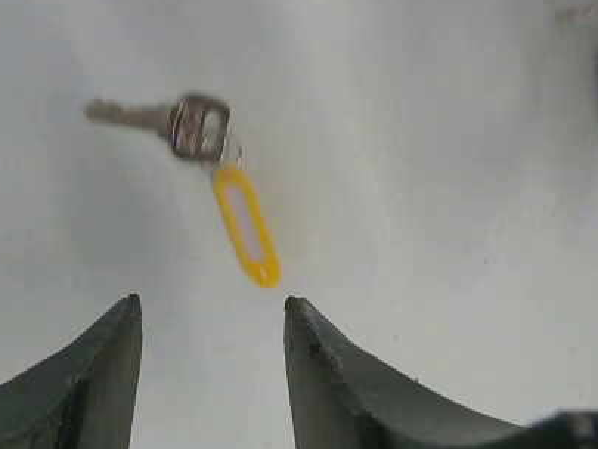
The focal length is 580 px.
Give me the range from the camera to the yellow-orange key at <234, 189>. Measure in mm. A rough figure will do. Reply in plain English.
219 mm or so.
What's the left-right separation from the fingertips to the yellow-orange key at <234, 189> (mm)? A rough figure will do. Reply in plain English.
I'd say 8 mm right.
